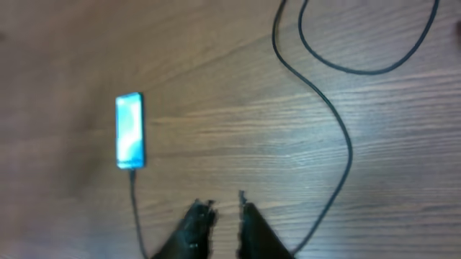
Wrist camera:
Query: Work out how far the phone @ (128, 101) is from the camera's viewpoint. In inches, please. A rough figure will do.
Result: 20
